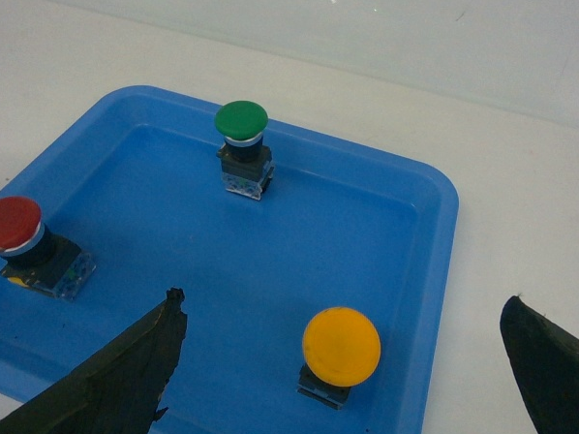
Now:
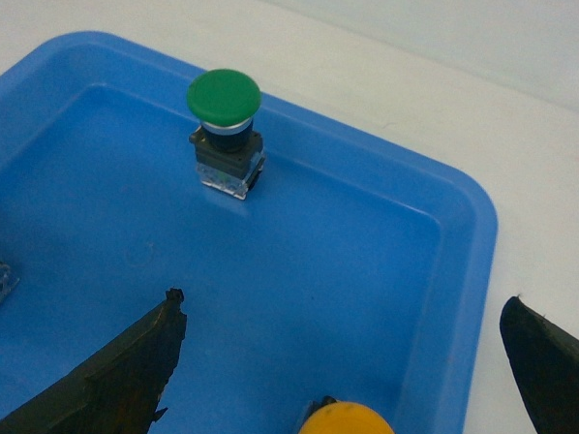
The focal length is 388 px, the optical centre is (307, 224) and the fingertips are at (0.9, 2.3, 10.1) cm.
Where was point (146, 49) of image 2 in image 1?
[178, 95]
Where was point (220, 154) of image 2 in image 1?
[240, 163]
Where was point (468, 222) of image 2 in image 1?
[436, 203]
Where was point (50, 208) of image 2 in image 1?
[114, 215]
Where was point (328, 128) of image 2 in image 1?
[322, 141]
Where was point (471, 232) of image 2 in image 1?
[437, 210]
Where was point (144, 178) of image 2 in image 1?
[182, 190]
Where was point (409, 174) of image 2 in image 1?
[387, 171]
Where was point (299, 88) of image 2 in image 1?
[298, 115]
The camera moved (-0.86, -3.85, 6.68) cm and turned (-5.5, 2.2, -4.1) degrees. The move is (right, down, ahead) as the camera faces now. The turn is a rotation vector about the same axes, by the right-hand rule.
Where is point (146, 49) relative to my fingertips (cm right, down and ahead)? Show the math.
In image 1: (178, 95)
Lens distortion: small
With the camera's turn undone = (178, 95) rotated by (5.5, -2.2, 4.1) degrees = (167, 40)
Parallax in x = 167 - 146 = 21 px
Pixels from centre = 167 - 307 = -140 px
Depth = (focal length * move right - pixels from centre * move ahead) / parallax = (388 * (-0.86) - (-140) * 6.68) / 21 = (-333.68 - (-935.2)) / 21 = 601.52 / 21 = 28.6 cm
Right of the camera = (x - centre x) * depth / focal length = (146 - 307) * 28.6 / 388 = -11.9 cm
Down from the camera = (y - centre y) * depth / focal length = (49 - 224) * 28.6 / 388 = -12.9 cm
From the fingertips = (right, down, depth) - fingertips = (-11.9, -12.9, 28.6) - (0.9, 2.3, 10.1) = (-12.8, -15.2, 18.5) cm
If I closed now, would that point be between the fingertips? no
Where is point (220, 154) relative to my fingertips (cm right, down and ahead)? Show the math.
In image 1: (240, 163)
Lens distortion: small
With the camera's turn undone = (240, 163) rotated by (5.5, -2.2, 4.1) degrees = (229, 118)
Parallax in y = 118 - 154 = -36 px
Pixels from centre = 118 - 224 = -106 px
Depth = (focal length * move down - pixels from centre * move ahead) / parallax = (388 * (-3.85) - (-106) * 6.68) / (-36) = (-1493.8 - (-708.08)) / (-36) = -785.72 / (-36) = 21.8 cm
Right of the camera = (x - centre x) * depth / focal length = (220 - 307) * 21.8 / 388 = -4.9 cm
Down from the camera = (y - centre y) * depth / focal length = (154 - 224) * 21.8 / 388 = -3.9 cm
From the fingertips = (right, down, depth) - fingertips = (-4.9, -3.9, 21.8) - (0.9, 2.3, 10.1) = (-5.8, -6.2, 11.7) cm
If I closed now, would that point be between the fingertips? no
